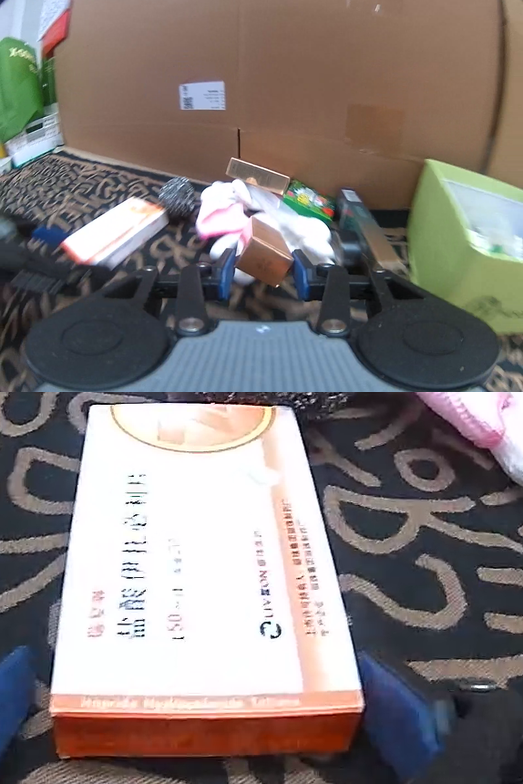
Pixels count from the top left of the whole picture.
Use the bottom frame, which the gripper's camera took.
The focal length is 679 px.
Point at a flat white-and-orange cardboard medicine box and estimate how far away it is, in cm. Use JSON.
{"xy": [202, 575], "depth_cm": 15.1}
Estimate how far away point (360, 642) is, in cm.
17.0
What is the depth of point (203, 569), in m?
0.152
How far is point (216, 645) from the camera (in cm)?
13.7
